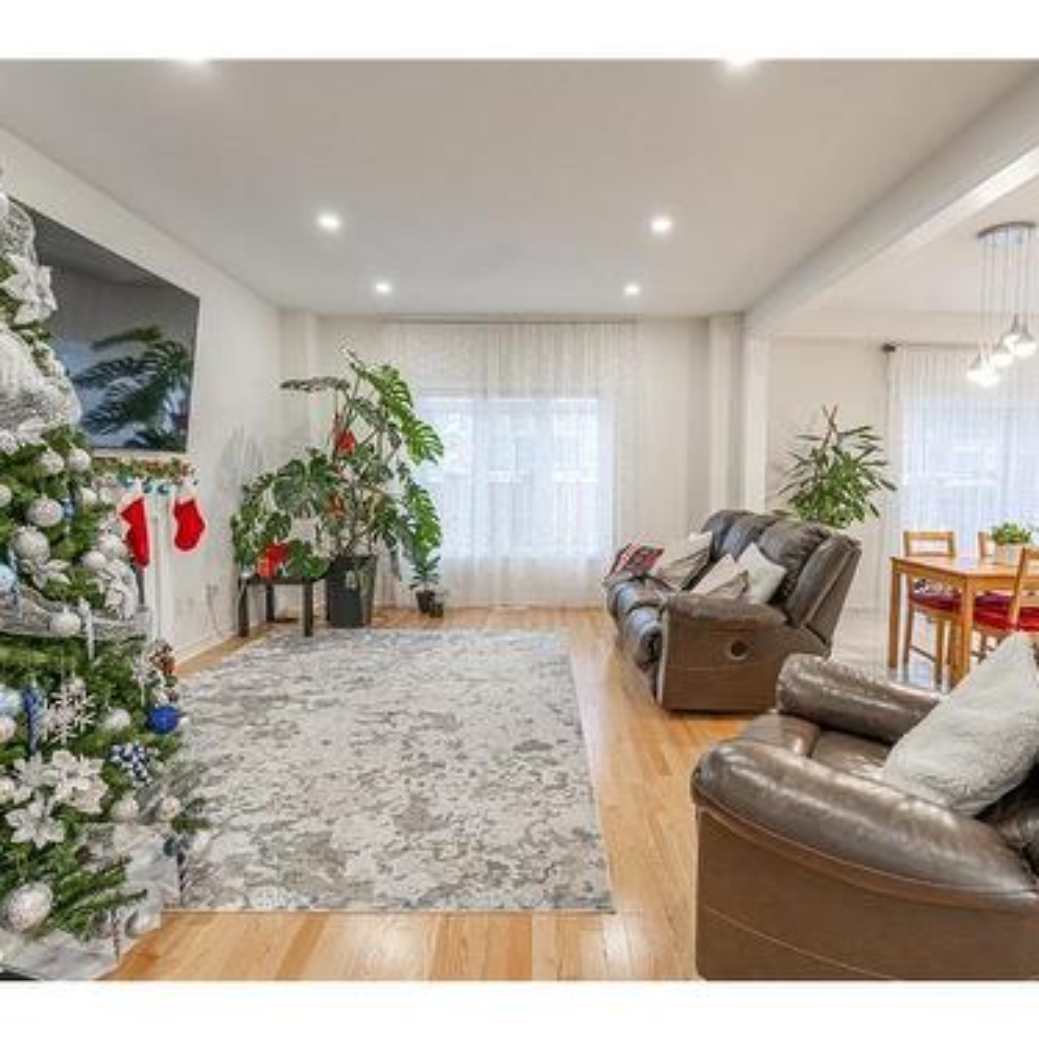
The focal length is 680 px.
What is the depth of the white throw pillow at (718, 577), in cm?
353.5
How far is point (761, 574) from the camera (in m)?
3.447
